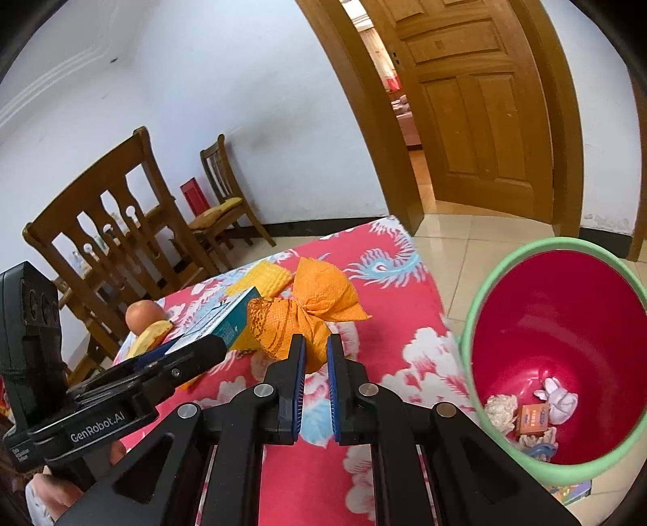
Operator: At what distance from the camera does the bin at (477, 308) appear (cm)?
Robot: 20.5 cm
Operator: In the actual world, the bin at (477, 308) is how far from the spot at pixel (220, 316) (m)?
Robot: 0.228 m
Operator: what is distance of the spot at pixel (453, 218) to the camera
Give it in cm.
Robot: 122.8 cm
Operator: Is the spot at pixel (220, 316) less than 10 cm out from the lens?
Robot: No
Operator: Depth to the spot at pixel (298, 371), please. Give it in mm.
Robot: 91 mm
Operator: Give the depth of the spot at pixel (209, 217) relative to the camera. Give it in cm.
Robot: 152.6 cm
